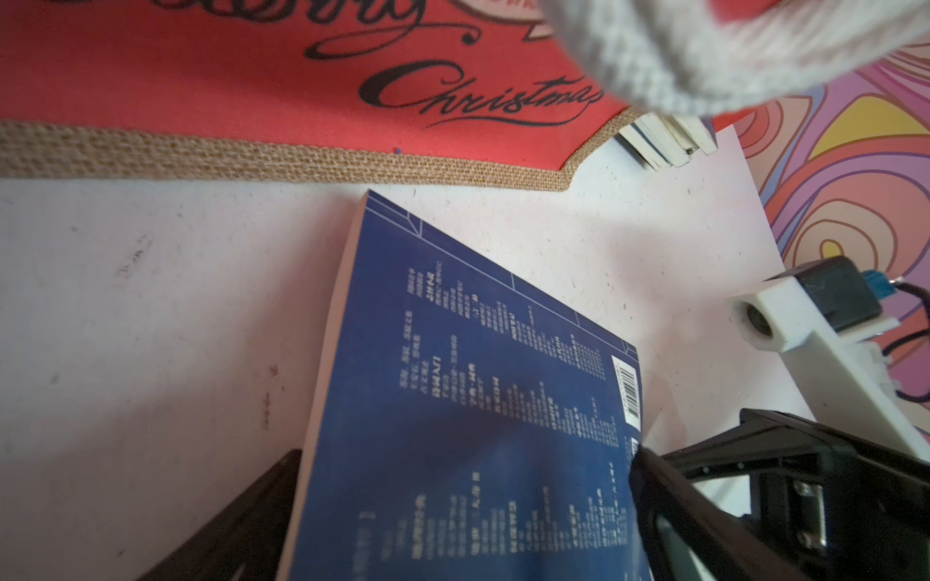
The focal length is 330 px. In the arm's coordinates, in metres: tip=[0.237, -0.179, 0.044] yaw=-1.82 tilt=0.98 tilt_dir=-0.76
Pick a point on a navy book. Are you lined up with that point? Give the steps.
Navy book: at (470, 412)
Going straight down, the gripper lands at: (465, 468)
Error right in the image ≈ 0.004 m
Error up in the image ≈ 0.014 m
Image right, in the arm's axes = (cos(yaw), sin(yaw)) = (cos(-1.82), sin(-1.82)) = (-0.247, -0.969)
Image up, in the arm's axes = (-sin(yaw), cos(yaw)) = (0.969, -0.247)
Move = error right × image right + error up × image up = 0.004 × (-0.247, -0.969) + 0.014 × (0.969, -0.247) = (0.013, -0.007) m
Goal = tip + move = (0.237, -0.179) + (0.013, -0.007) = (0.250, -0.186) m
Length of the move = √(0.013² + (-0.007)²) = 0.015 m
Lined up (within 0.02 m)? 0.015 < 0.02, so yes
